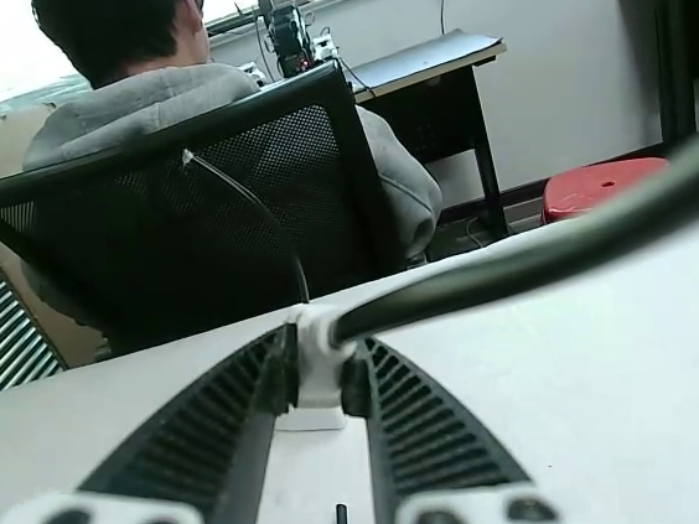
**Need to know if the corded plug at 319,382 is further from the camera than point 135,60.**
No.

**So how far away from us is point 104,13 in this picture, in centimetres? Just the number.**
67.4

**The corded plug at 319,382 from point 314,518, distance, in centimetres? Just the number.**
18.7

